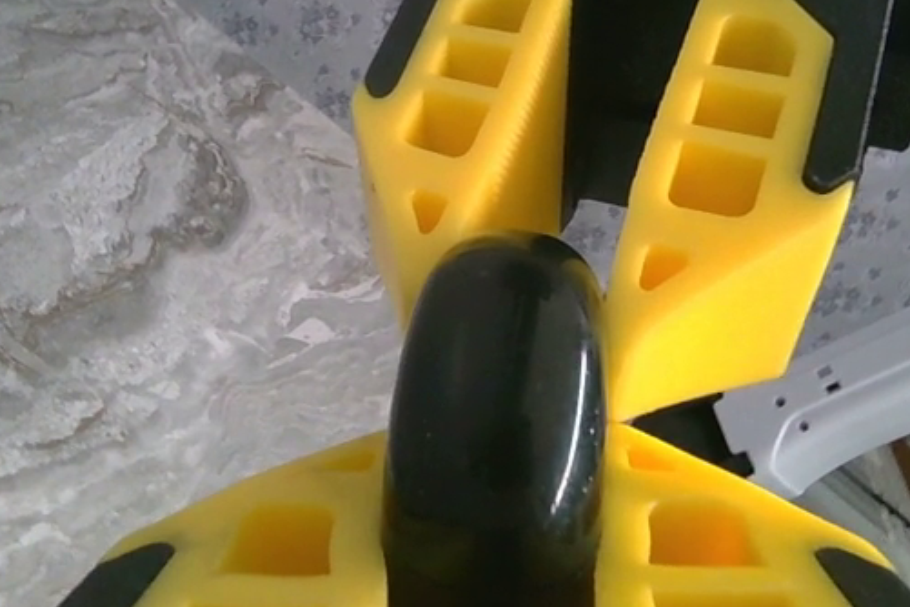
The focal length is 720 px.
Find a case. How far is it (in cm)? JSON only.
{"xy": [494, 424], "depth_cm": 5.9}
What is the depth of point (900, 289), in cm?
72.0
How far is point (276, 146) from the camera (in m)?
0.581
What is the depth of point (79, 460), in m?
0.329
